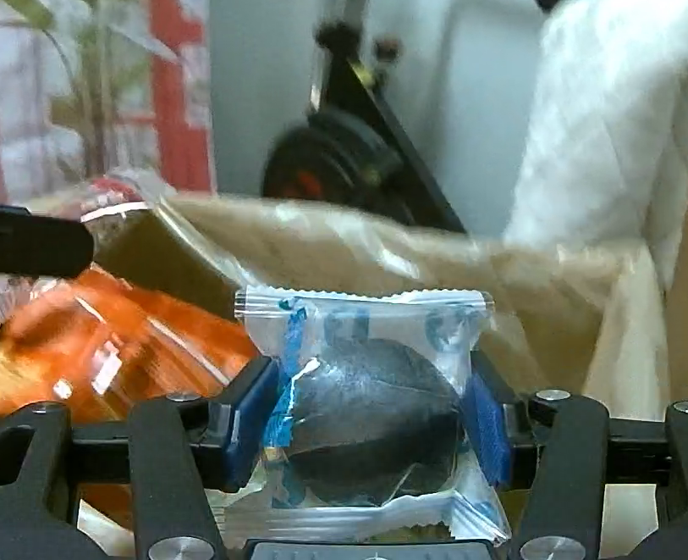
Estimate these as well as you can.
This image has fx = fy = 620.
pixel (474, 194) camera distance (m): 1.377
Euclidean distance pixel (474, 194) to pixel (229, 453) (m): 1.336
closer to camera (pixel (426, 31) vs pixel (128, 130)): pixel (128, 130)
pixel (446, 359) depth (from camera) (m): 0.127
